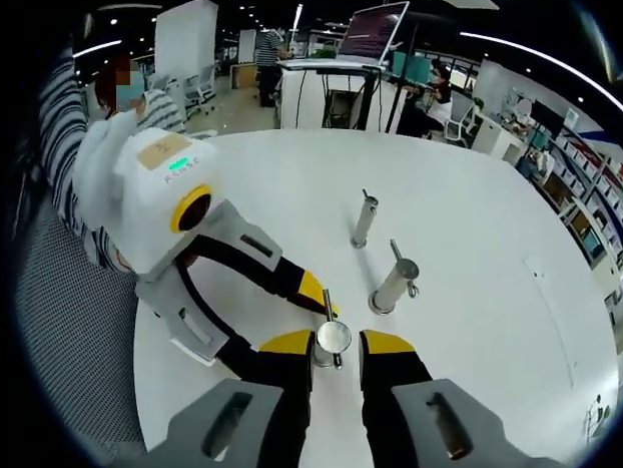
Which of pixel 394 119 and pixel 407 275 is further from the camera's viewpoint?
pixel 394 119

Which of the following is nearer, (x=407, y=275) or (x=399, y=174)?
(x=407, y=275)

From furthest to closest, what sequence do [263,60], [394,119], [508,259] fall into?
[263,60] > [394,119] > [508,259]

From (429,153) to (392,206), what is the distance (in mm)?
291

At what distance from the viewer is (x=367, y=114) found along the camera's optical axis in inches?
27.32

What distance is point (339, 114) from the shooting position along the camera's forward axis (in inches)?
85.24

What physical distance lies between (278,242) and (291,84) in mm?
1874

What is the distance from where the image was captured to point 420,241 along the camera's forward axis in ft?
0.81

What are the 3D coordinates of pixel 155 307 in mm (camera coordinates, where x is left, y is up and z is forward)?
(90, -41, 92)

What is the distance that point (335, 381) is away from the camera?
5.53 inches

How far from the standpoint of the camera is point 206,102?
3.10 m

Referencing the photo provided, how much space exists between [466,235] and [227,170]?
1.301 ft

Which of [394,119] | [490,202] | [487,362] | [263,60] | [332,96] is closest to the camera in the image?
[487,362]

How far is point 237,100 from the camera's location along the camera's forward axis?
3.22 metres

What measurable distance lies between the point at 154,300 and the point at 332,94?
2.38m

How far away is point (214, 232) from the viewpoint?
13.4 cm

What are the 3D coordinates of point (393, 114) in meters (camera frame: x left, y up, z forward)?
(-0.677, 1.024, 1.509)

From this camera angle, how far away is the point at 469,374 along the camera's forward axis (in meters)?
0.13

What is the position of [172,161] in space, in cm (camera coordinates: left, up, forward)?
(5.7, 3.0, 7.0)

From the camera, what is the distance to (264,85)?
2.62 metres

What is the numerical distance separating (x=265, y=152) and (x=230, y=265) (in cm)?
28.6

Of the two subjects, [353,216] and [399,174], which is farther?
[399,174]

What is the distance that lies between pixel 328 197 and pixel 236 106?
3560mm
